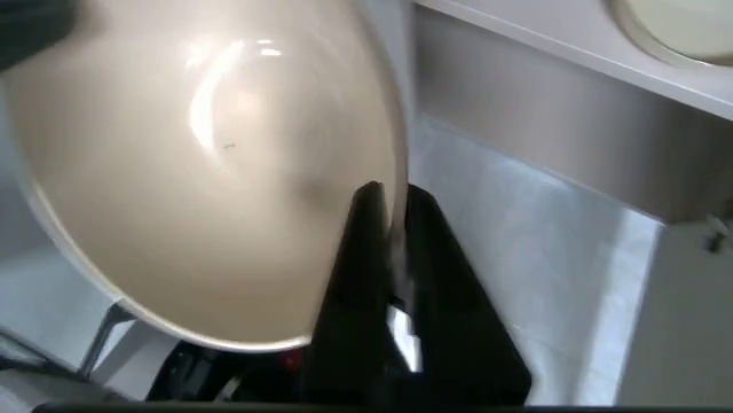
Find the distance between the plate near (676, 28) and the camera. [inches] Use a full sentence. Measured from the camera, the plate near (676, 28) is 10.7 in away.
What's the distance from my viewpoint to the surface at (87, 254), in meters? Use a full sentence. The camera is separated from the surface at (87, 254) by 0.158 m.
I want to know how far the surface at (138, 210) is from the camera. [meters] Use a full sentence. Seen from the camera, the surface at (138, 210) lies at a depth of 0.176 m.
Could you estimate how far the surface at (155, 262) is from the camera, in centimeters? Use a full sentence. From the viewpoint of this photo, the surface at (155, 262) is 17.3 cm away.
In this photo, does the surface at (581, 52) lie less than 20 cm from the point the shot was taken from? no
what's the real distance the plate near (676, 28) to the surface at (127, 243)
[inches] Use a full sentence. Measured point to point, the plate near (676, 28) and the surface at (127, 243) are 15.1 in apart.
